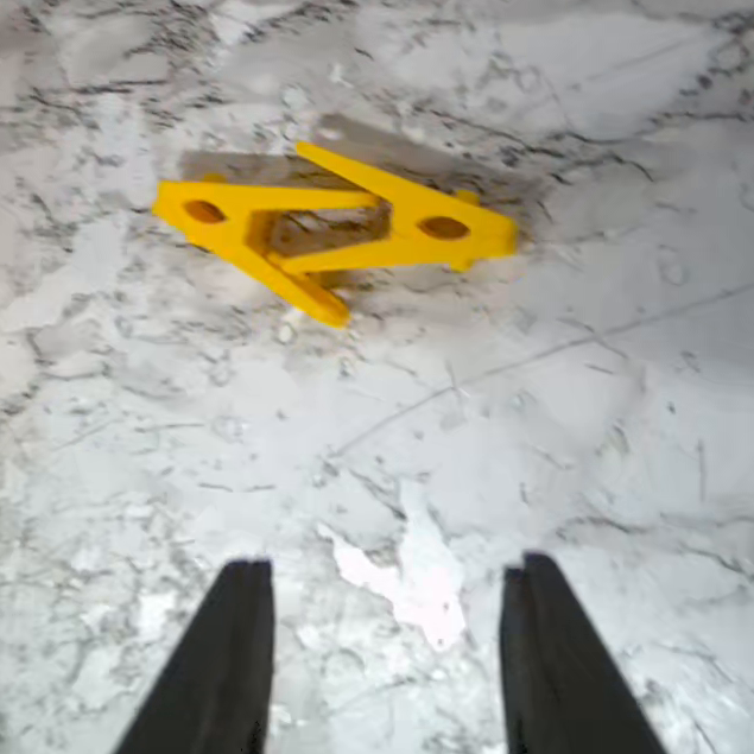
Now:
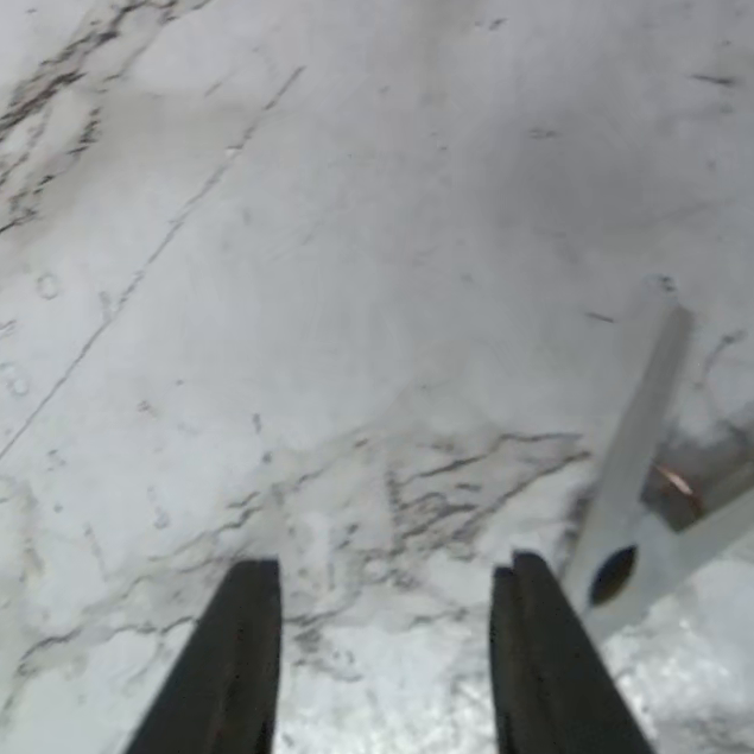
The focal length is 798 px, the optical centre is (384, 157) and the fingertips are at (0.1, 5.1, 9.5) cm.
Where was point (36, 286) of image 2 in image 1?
[738, 190]
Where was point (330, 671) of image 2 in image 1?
out of view
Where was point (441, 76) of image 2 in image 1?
out of view
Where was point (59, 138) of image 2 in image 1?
out of view
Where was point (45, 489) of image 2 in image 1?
[662, 384]
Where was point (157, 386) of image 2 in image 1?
out of view
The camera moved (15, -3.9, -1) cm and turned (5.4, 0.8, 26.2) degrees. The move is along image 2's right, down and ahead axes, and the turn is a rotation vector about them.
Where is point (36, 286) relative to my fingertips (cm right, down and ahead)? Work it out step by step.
Same point in image 1: (738, 190)
Lens distortion: small
Without the rotation = (738, 190) rotated by (-5.4, -0.8, -26.2) degrees = (720, 106)
Shift in x = 720 - 36 = 684 px
Pixels from centre = 720 - 384 = 336 px
Depth = (focal length × move right - pixels from centre × move ahead) / shift = (798 × 15 - 336 × (-1)) / 684 = (11970 - (-336)) / 684 = 12306 / 684 = 18.0 cm
Right of the camera ≈ -7.8 cm
Down from the camera ≈ 2.7 cm
Offset = (right, down, depth) - fingertips = (-7.8, 2.7, 18.0) - (0.1, 5.1, 9.5) = (-7.9, -2.4, 8.5) cm
Between the fingers? no
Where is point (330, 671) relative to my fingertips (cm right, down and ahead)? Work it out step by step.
Same point in image 1: out of view, so can't triangulate
Depth ≈ 15.5 cm
Right of the camera ≈ -1.0 cm
Down from the camera ≈ 9.3 cm
Offset = (right, down, depth) - fingertips = (-1.0, 9.3, 15.5) - (0.1, 5.1, 9.5) = (-1.1, 4.2, 6.0) cm
Between the fingers? no
